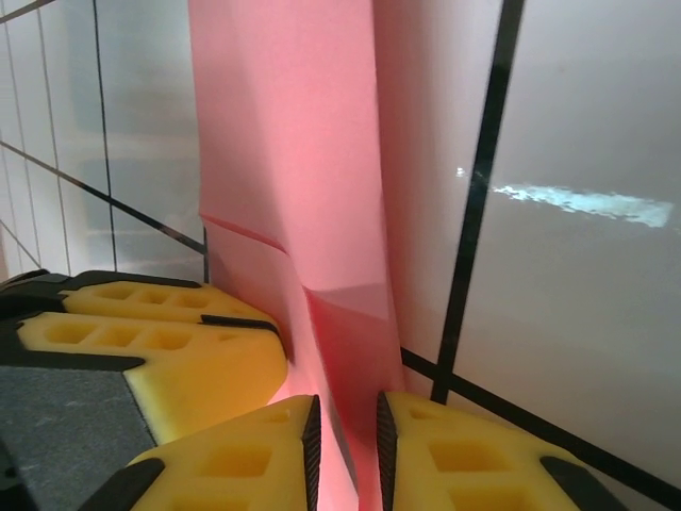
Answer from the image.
Point (x=215, y=28) is how far from the camera? Round it. Spell it out.
Five inches.

Point (x=431, y=417) is how far from the camera? Round it. Spell it out.
Three inches.

Point (x=367, y=151) is how far from the camera? Round it. Spell it out.
Four inches.

Point (x=120, y=75) is how far from the camera? Round it. Spell it out.
Seven inches.

Point (x=479, y=262) is how far from the camera? Round it. Spell it out.
Three inches.

Point (x=355, y=483) is how far from the camera? Round it. Spell it out.
Four inches.

Can you estimate how far point (x=479, y=262) is from point (x=120, y=75)? Round it. Spell it out.
Seven inches.

need distance point (x=355, y=483) to point (x=367, y=151)
Round it. Spell it out.
Three inches.

